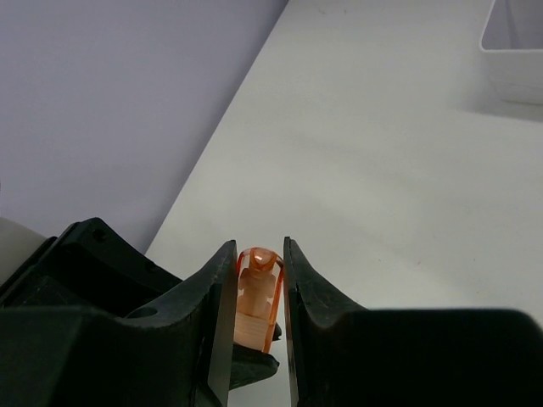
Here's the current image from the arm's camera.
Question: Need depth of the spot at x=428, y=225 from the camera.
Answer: 311 mm

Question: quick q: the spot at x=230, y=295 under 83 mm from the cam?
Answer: no

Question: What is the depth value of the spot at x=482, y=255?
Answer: 272 mm

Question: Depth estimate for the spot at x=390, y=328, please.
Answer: 33 mm

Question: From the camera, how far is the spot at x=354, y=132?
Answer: 412 mm

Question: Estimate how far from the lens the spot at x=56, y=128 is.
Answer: 530 mm

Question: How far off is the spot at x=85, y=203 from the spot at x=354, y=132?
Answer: 482 mm

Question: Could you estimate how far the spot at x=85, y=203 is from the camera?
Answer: 597 mm

